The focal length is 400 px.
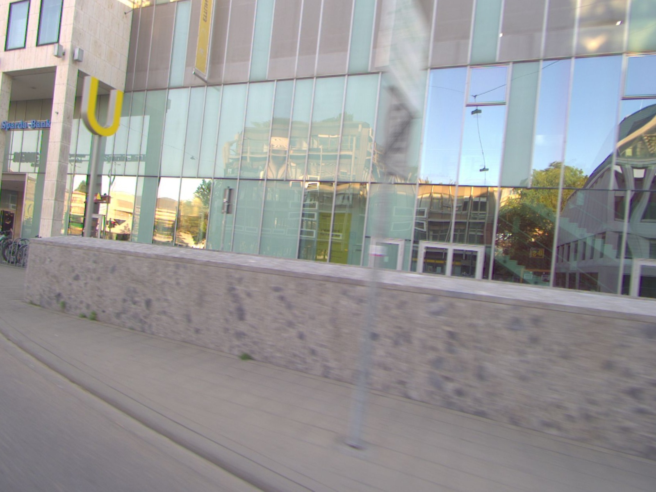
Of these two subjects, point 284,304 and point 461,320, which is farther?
point 284,304

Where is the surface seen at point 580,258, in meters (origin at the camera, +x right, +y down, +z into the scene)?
(27.93, 1.42, 45.75)

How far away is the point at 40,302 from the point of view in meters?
6.64

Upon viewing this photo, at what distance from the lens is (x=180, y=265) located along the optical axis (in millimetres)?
5723

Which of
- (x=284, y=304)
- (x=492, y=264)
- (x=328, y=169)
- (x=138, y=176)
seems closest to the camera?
(x=284, y=304)

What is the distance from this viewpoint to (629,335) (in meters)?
3.85

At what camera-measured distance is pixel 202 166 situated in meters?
20.2

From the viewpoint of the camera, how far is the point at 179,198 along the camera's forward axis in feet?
67.6

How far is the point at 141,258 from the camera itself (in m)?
5.99

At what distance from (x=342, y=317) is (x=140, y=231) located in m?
19.6

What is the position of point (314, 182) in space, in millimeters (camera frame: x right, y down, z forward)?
(-619, -2712, 18041)

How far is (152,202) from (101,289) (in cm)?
1639

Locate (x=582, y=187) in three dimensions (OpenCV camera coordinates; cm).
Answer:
(884, -194, 1439)

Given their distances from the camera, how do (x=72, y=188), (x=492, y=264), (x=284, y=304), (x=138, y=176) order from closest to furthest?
(x=284, y=304) → (x=492, y=264) → (x=138, y=176) → (x=72, y=188)

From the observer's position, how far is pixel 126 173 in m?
22.0

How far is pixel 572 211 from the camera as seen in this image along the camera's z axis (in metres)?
53.8

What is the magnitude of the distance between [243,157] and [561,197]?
1341 cm

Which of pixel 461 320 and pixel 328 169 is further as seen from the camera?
pixel 328 169

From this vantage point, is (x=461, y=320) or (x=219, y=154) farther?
(x=219, y=154)

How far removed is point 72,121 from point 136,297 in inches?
718

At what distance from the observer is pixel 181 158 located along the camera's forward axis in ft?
68.0

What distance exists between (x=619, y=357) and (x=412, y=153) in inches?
107

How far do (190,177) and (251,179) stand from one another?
140 inches
